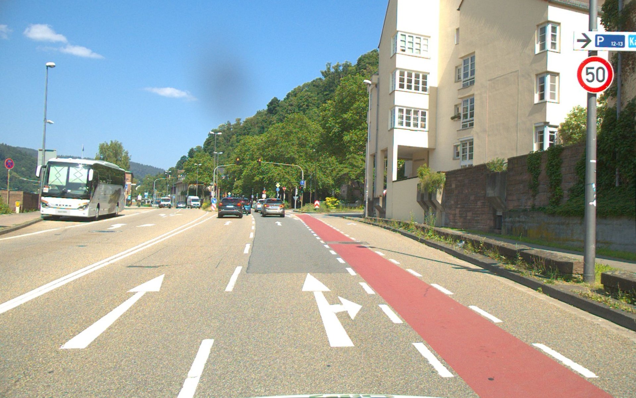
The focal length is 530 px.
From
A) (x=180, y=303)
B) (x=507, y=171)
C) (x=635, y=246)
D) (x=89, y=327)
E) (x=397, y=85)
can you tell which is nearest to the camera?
(x=89, y=327)

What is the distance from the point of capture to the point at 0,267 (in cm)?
1141

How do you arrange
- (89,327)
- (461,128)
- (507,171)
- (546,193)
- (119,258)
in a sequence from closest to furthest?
(89,327) → (119,258) → (546,193) → (507,171) → (461,128)

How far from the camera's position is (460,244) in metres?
15.8

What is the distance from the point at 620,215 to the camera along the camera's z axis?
14509 millimetres

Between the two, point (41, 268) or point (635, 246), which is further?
point (635, 246)

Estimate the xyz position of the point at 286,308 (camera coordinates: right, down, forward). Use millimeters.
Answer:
(-512, 1488, 7409)

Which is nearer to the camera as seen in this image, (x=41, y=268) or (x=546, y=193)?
(x=41, y=268)

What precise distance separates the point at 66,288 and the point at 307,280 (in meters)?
4.09

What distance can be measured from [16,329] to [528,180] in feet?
62.7

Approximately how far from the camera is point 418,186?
31707mm

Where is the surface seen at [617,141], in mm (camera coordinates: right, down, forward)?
(8688, -1527, 15805)

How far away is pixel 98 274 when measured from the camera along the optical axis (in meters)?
10.3

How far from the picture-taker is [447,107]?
3996 centimetres

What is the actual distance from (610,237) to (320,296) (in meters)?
10.6

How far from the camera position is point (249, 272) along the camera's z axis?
35.6 feet

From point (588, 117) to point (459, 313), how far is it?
25.9m

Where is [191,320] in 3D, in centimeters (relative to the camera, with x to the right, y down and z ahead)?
(-163, 148, 666)

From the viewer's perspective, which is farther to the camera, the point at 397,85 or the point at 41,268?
the point at 397,85

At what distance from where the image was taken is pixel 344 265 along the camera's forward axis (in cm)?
1206

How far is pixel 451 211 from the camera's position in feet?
93.9

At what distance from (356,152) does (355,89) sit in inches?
339

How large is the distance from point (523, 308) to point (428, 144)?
34.0m
